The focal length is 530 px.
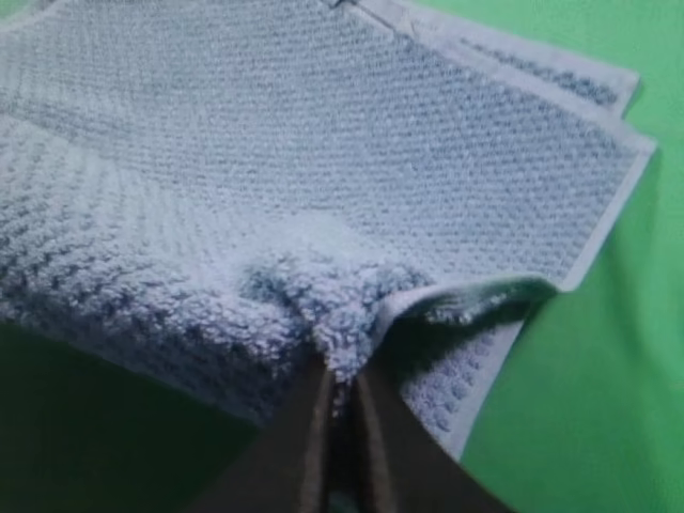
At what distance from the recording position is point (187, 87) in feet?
1.153

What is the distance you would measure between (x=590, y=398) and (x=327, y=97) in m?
0.231

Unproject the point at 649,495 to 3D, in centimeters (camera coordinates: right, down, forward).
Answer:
(15.5, 12.7, 26.7)

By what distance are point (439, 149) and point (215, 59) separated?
0.538ft

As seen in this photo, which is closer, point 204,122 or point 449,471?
point 449,471

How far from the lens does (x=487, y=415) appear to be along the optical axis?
0.950ft

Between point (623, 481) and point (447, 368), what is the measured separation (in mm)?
102

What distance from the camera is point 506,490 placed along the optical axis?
10.94 inches

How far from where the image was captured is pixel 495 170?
0.309 m

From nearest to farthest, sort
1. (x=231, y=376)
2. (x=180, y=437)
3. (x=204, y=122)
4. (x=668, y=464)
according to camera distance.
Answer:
(x=231, y=376) → (x=668, y=464) → (x=180, y=437) → (x=204, y=122)

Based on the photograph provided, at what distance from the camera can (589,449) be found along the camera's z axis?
27.7cm

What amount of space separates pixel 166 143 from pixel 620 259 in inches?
10.90

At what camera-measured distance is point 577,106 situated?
0.317 meters

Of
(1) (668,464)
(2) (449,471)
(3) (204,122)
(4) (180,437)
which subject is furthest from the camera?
(3) (204,122)

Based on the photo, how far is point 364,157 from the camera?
0.318m

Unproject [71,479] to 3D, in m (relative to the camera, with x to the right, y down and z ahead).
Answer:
(-0.155, 0.136, 0.304)

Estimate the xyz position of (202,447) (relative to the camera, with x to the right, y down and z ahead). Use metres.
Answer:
(-0.079, 0.116, 0.300)

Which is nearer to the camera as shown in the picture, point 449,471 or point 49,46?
point 449,471

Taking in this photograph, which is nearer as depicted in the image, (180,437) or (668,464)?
(668,464)

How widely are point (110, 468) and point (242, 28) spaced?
0.943 ft

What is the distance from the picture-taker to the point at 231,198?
316 millimetres

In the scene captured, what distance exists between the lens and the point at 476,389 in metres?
0.293
